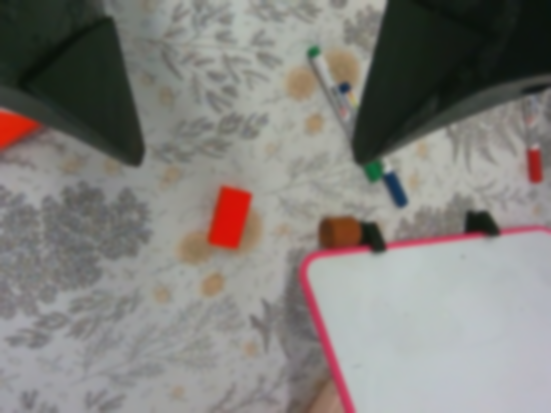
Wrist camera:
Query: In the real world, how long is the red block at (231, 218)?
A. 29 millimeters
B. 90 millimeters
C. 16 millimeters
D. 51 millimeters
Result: D
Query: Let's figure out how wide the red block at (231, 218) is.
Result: 30 millimeters
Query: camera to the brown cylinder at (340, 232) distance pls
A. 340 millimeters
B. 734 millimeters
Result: A
